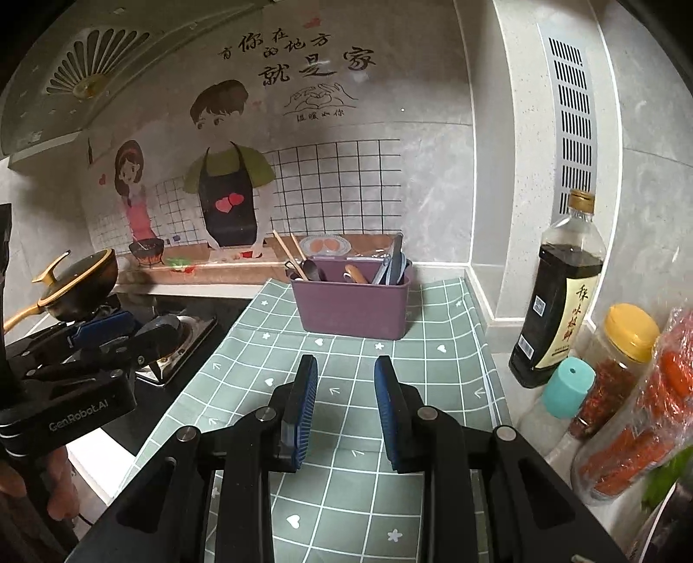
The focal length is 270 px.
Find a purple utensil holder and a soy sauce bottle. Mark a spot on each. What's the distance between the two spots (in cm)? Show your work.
Purple utensil holder: at (335, 305), depth ≈ 41.3 cm
Soy sauce bottle: at (571, 251), depth ≈ 22.3 cm
Offset across the image ≈ 28.6 cm
Depth offset = 41.3 − 22.3 = 19.0 cm
Distance = √(offset across the image² + depth offset²) = √(28.6² + 19.0²) = 34.3 cm
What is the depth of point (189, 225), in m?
0.605
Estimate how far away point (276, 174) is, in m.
0.502
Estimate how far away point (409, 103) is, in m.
0.382
